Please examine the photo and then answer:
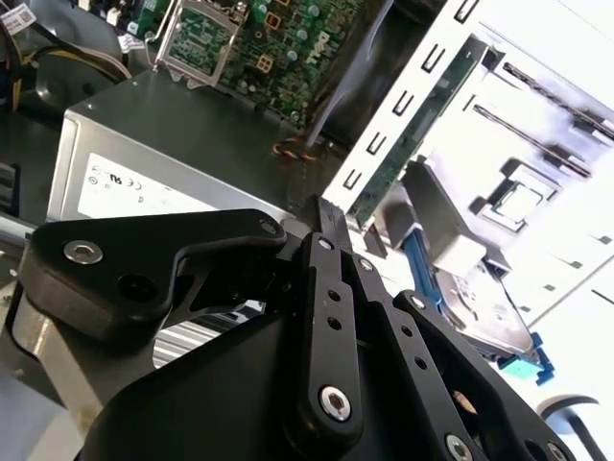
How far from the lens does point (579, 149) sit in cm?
35.3

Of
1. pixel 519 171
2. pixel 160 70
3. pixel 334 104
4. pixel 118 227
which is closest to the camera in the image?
pixel 118 227

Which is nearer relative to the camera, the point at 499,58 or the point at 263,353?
the point at 263,353

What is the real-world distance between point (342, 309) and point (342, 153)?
0.131 m

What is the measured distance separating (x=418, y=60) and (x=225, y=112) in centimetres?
17.7

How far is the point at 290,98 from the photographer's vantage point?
1.073 ft

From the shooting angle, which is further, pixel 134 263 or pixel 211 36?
pixel 211 36

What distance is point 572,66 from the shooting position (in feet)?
1.051

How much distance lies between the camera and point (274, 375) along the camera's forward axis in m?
0.071

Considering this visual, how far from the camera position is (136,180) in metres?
0.217

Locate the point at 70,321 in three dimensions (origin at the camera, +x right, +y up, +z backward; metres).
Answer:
(-0.041, -0.016, -0.066)

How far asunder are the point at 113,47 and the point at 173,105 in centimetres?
11.2

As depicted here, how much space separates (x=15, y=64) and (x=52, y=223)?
288mm

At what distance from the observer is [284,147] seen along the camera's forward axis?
0.289 metres

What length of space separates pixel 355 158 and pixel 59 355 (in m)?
0.153

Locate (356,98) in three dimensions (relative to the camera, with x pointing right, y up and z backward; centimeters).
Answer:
(2.5, 6.6, -19.0)

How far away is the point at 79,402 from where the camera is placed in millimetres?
62

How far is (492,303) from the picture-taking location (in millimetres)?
331

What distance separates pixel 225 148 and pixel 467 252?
17.6cm

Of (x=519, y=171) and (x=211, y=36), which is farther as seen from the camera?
(x=519, y=171)

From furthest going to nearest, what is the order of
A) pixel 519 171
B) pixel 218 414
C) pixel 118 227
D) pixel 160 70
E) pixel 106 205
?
pixel 519 171 → pixel 160 70 → pixel 106 205 → pixel 118 227 → pixel 218 414

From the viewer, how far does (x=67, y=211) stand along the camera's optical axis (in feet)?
0.751

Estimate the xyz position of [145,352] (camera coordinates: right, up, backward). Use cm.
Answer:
(-3.0, -2.3, -7.0)
